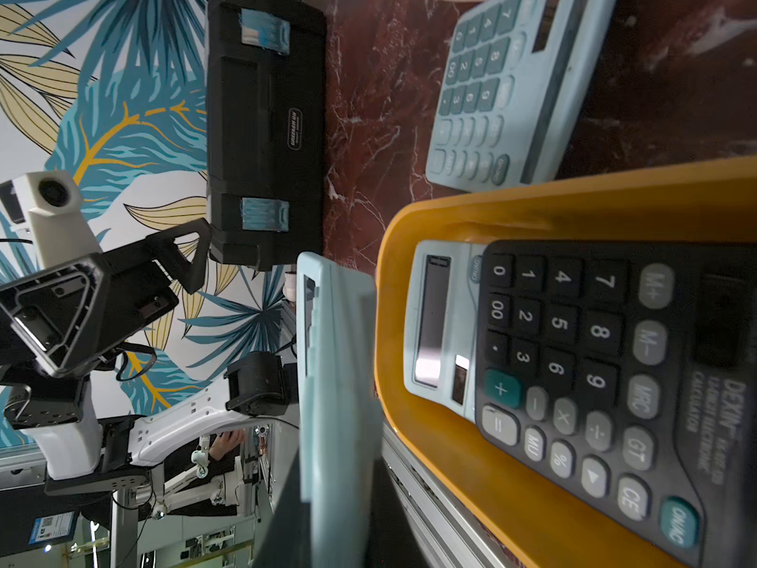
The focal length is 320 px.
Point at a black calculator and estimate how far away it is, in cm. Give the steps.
Position in the image: (640, 344)
Edges: (632, 531), (643, 243)
Span in the image = sqrt((643 - 632)**2 + (531 - 243)**2) = 288 px
Real span ~ 11.7 cm
Depth = focal length * real span / span in the image = 320 * 11.7 / 288 = 13.0 cm
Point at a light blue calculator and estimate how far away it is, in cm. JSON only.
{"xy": [526, 46], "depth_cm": 18.9}
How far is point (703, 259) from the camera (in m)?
0.12
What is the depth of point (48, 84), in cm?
56.4
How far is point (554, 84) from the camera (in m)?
0.17
